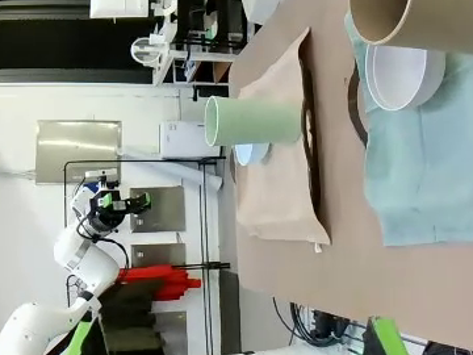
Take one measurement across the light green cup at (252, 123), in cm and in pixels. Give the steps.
Actual span ≈ 7.6 cm
Opposite edges: (252, 99), (252, 142)
Span in pixels = 142 − 99 = 43 px
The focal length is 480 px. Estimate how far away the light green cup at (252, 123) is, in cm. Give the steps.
Distance from the camera = focal length × actual span ÷ span in pixels = 480 × 7.6 ÷ 43 = 84.8 cm
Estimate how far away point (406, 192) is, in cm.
52.8
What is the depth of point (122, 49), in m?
4.190
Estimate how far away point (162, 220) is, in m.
4.351
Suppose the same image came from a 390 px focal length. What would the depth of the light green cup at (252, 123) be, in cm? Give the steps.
Distance from the camera = focal length × actual span ÷ span in pixels = 390 × 7.6 ÷ 43 = 68.9 cm
